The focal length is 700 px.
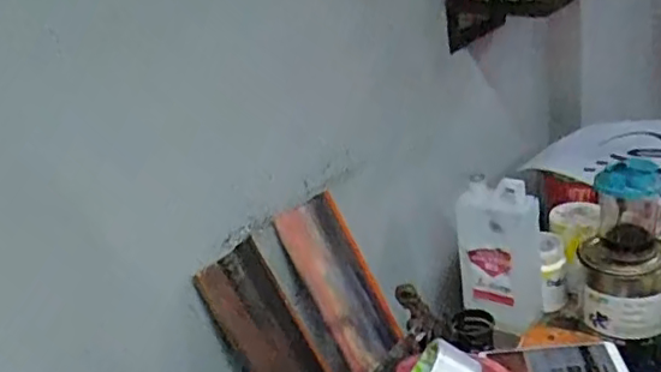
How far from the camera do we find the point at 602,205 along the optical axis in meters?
1.005

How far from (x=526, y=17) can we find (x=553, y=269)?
0.358m

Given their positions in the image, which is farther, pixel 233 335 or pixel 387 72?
pixel 387 72

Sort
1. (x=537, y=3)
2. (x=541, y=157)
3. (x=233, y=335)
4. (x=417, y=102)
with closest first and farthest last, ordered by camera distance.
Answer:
1. (x=233, y=335)
2. (x=537, y=3)
3. (x=541, y=157)
4. (x=417, y=102)

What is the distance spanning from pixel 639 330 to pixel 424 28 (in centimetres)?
55.5

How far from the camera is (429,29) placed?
43.90 inches

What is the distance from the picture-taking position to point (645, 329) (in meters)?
0.843

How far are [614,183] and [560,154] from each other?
1.262 feet

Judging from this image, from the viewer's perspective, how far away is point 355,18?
1.250 meters

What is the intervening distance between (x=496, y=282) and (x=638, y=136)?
402 millimetres

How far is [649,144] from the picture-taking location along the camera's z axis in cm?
115.6

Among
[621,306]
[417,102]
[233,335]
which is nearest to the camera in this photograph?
[233,335]

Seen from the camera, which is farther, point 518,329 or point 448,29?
point 448,29

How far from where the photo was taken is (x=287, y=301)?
786mm

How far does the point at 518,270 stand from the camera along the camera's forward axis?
3.106 ft

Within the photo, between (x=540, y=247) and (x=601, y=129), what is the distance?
32.0cm

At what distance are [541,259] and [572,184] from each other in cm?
14.5

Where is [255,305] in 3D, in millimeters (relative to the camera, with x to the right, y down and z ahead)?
(-79, 126, 738)

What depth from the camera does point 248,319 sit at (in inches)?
28.81

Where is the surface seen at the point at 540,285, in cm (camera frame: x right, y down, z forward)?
(29.0, 13.7, 96.9)

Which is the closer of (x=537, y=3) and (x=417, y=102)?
(x=537, y=3)

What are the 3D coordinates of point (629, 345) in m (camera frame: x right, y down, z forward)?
(0.354, 0.189, 0.833)

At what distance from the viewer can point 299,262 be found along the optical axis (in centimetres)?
81.5
